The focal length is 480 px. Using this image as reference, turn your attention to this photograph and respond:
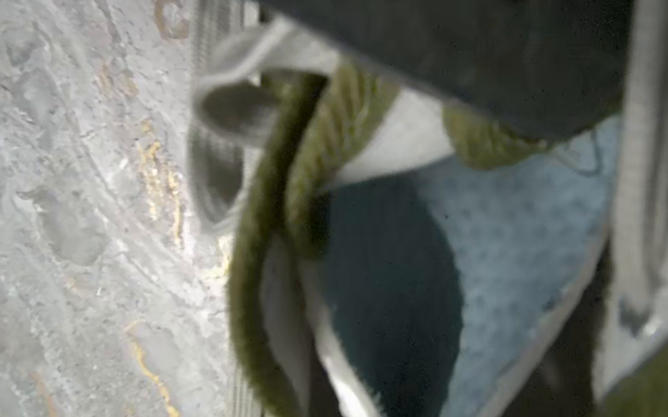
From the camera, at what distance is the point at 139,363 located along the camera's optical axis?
18.0 centimetres

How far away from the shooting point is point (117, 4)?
0.167 meters

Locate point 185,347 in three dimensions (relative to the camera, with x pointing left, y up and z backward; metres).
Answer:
(0.049, -0.044, -0.174)

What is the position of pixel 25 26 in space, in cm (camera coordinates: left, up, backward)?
(10.0, 5.6, -17.8)

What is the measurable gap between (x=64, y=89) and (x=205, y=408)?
0.363 feet

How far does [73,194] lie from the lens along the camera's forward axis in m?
0.180

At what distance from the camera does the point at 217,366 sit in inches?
6.75

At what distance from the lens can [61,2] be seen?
0.172 m

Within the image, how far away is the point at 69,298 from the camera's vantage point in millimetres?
185

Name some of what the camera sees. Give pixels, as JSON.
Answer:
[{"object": "light blue insole", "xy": [495, 249]}]

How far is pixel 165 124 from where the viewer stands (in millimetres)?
167

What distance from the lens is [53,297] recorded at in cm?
18.7
